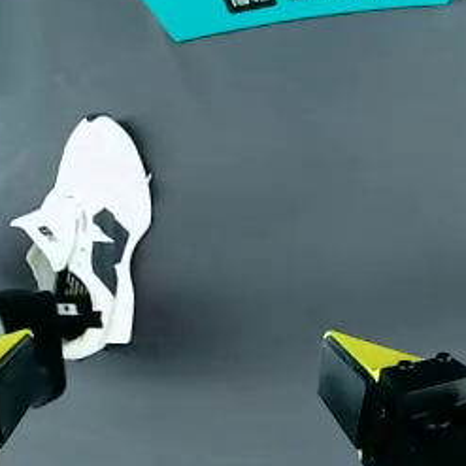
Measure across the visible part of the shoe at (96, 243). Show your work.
True size ≈ 22.6 cm
Edges: (62, 157), (131, 329)
Apparent size = √((131 − 62)² + (329 − 157)²) = 185 px
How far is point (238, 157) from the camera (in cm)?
45.3
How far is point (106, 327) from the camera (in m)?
0.449
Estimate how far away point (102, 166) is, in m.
0.449
